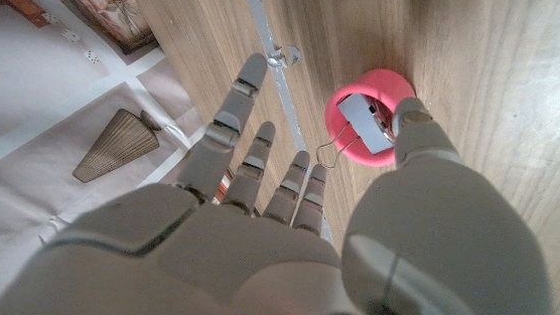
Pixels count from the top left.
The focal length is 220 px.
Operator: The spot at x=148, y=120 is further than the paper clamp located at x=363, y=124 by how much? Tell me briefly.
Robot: Roughly 9.9 inches farther from the camera.
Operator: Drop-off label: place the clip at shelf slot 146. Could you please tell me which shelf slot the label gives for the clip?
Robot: The label gives shelf slot 146.
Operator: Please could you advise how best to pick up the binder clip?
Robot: Gently pinch its wire handle.
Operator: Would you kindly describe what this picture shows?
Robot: A grey robotic hand is held over a wood-grain surface beside a pink ring holding a pale binder clip, with a tiled floor and a brown, ribbed, tapered object off to the left.
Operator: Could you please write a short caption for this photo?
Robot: A robotic hand reaches toward a pink ring with a binder clip inside it.
